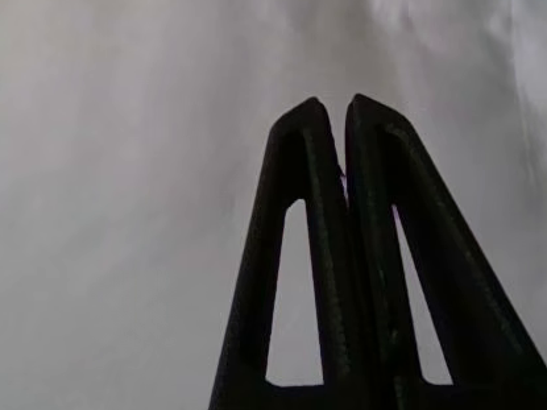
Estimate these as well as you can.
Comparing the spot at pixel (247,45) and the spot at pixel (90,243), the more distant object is the spot at pixel (247,45).
